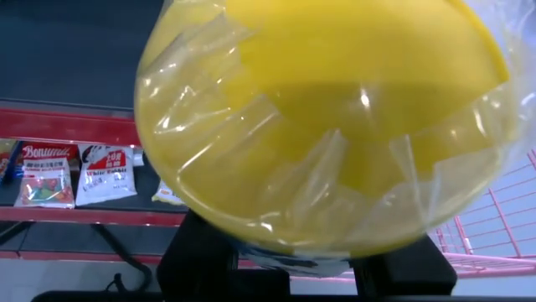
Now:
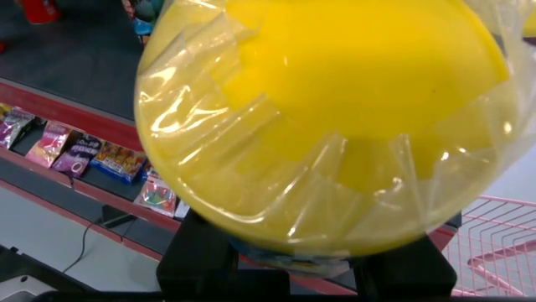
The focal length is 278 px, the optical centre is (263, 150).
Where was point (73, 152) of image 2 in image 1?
out of view
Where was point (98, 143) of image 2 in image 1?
out of view
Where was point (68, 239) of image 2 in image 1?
out of view
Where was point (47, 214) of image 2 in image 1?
out of view
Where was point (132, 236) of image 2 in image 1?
[32, 246]
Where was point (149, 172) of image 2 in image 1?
[24, 166]
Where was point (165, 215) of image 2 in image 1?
[63, 207]
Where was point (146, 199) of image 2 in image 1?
[30, 197]
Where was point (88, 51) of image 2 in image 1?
out of view
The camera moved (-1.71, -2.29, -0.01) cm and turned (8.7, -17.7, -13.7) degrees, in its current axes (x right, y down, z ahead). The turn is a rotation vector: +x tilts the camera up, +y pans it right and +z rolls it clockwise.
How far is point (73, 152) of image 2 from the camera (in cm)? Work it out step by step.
Match in image 1: out of view, so can't triangulate
Estimated depth: about 86.5 cm
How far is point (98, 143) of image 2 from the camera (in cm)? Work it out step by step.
Match in image 1: out of view, so can't triangulate
Estimated depth: about 87.5 cm
